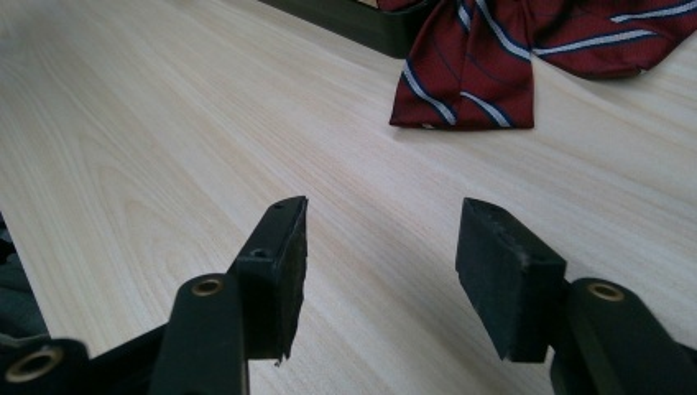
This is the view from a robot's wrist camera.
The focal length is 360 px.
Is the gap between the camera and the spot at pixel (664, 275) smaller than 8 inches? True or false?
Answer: true
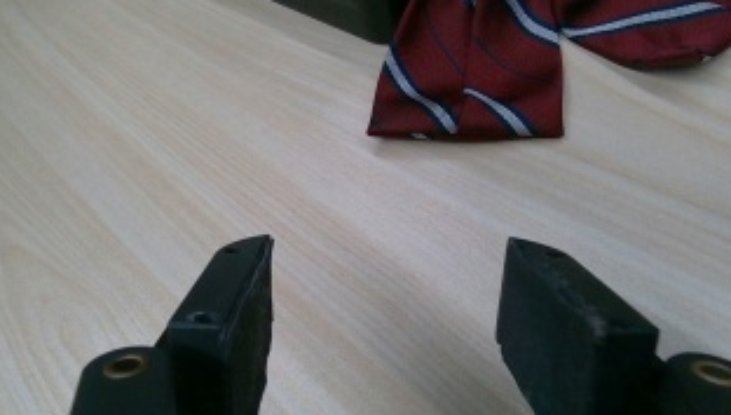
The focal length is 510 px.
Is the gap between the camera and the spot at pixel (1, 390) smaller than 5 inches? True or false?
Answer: false
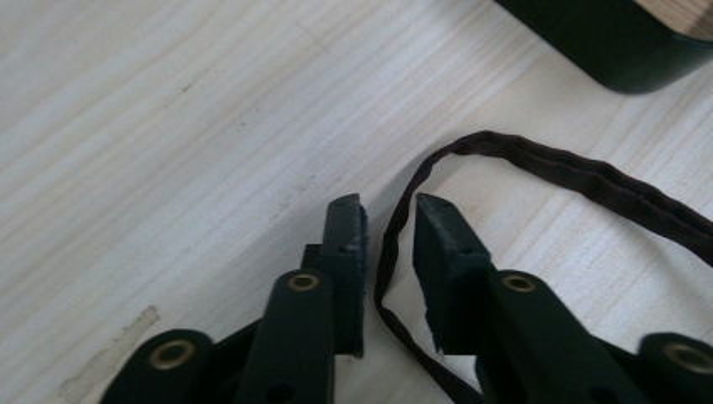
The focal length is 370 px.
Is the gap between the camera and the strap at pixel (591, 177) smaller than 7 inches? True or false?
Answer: true
